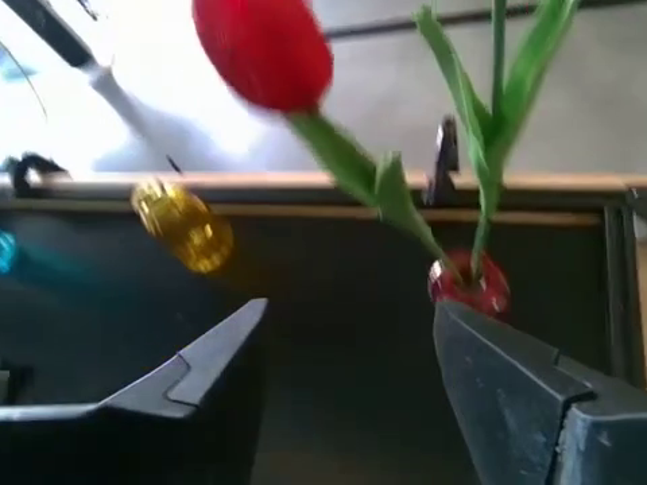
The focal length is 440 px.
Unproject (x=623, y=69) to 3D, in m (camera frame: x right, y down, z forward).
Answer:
(0.970, -0.561, 1.407)

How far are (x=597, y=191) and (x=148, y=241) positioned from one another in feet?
1.604

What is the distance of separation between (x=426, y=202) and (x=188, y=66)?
82.69 inches

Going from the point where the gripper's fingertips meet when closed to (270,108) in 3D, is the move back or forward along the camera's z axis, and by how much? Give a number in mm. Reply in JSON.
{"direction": "forward", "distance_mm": 32}

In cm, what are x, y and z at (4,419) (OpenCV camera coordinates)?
(-2.6, 1.4, 3.5)

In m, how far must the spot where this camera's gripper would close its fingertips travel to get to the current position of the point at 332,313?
0.324

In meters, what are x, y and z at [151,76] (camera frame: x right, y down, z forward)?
(-0.888, -0.862, 2.252)

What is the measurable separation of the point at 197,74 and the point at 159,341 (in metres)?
1.949

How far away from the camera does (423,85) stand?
1.642 m

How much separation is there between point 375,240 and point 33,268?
18.55 inches

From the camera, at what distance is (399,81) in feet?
5.535

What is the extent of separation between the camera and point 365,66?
177.7 centimetres

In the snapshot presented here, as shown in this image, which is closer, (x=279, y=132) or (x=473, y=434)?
(x=473, y=434)

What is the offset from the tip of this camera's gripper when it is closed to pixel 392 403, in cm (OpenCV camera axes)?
(4.9, 11.9, 26.6)

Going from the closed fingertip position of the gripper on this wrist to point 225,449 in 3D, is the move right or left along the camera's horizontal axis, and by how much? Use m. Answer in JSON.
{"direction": "left", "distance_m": 0.026}

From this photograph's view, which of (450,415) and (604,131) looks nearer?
(450,415)

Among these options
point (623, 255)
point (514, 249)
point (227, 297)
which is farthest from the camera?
point (227, 297)

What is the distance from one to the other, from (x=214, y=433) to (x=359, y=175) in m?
0.133

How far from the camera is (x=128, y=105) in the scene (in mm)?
2210

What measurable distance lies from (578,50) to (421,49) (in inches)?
21.70

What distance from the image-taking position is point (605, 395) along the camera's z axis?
0.203ft

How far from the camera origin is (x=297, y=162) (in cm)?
168.0

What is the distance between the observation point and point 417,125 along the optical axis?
5.160ft

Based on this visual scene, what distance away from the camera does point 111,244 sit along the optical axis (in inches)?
22.14

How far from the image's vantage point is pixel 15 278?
23.34 inches

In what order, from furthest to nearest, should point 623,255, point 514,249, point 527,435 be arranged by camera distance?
1. point 514,249
2. point 623,255
3. point 527,435

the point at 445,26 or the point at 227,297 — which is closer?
the point at 227,297
